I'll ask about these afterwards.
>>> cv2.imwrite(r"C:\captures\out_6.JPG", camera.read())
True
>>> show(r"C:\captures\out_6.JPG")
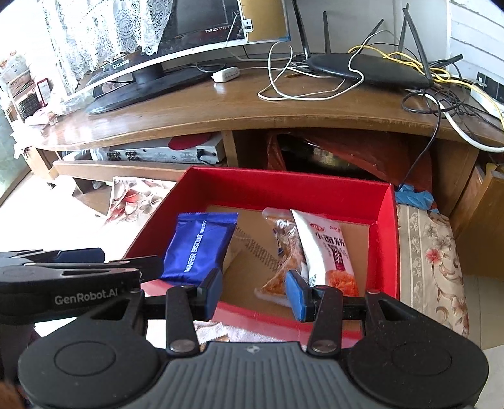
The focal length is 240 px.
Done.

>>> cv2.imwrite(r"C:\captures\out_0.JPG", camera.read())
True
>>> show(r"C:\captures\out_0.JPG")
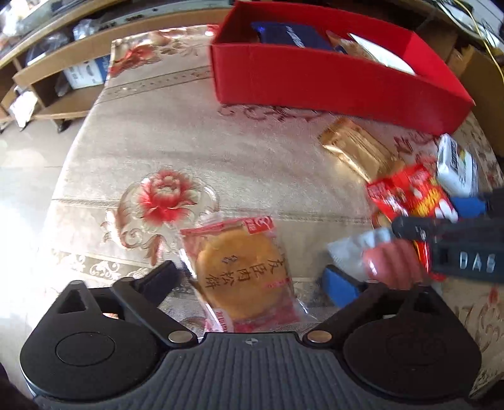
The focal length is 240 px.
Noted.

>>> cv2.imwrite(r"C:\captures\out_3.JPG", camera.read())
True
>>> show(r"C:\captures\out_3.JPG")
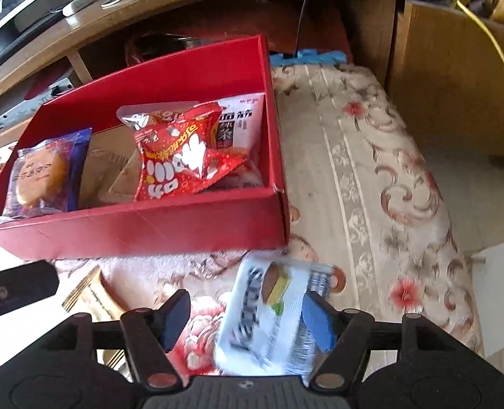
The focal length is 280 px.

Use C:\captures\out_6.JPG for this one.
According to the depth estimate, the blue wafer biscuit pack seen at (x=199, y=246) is 25 cm from the camera.
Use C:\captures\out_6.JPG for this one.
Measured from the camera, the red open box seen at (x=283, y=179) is 30 cm away.
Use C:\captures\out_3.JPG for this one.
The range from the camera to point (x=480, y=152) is 35 cm.
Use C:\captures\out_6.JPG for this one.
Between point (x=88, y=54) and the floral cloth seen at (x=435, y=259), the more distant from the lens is point (x=88, y=54).
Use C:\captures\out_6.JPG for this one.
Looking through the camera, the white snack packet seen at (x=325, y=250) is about 23 cm away.
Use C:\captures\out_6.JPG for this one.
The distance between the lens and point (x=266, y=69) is 50 cm.
